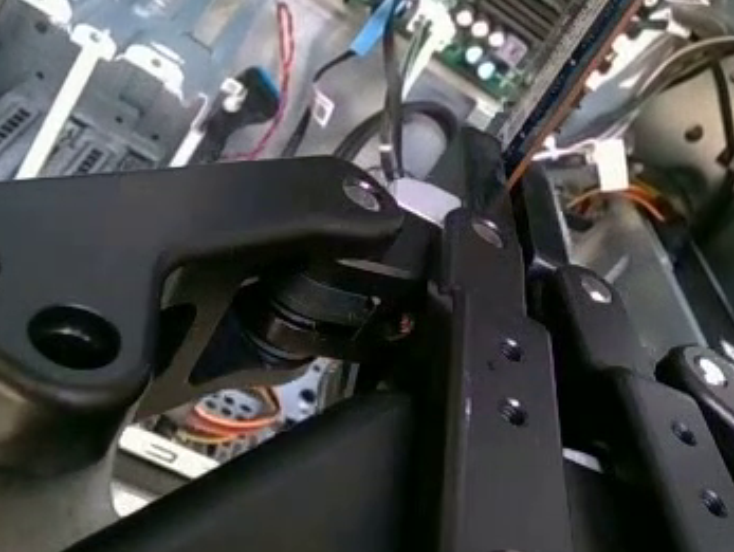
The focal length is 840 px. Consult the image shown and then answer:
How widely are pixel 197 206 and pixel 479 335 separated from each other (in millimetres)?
33

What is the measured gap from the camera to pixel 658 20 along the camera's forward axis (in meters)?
0.368

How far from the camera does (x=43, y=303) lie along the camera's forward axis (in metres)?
0.072

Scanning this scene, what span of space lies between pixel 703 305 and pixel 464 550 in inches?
11.94

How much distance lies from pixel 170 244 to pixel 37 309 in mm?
16

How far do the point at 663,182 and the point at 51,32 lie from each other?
0.312 m

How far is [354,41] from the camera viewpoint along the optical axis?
371 mm

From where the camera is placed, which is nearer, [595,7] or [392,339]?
[392,339]

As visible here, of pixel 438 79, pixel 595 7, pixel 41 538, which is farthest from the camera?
pixel 438 79

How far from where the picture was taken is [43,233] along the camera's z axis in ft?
0.256

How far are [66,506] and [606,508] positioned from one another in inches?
1.98

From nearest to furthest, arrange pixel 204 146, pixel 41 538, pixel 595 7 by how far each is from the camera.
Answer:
pixel 41 538 < pixel 595 7 < pixel 204 146

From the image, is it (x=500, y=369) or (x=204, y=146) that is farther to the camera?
(x=204, y=146)

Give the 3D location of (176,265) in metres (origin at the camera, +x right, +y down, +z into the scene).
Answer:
(-0.018, -0.001, 0.084)

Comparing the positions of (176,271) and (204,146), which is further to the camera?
(204,146)

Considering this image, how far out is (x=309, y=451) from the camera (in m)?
0.078

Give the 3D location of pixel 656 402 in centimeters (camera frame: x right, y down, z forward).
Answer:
(3.3, 1.4, 9.3)

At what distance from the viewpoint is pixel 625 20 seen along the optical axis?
5.01 inches

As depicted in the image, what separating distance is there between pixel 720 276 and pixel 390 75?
194 mm

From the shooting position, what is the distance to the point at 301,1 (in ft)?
1.275

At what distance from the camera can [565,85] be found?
13.5cm

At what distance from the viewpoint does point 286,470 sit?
2.95 inches

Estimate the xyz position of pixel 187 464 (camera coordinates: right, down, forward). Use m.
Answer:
(-0.066, 0.070, 0.328)
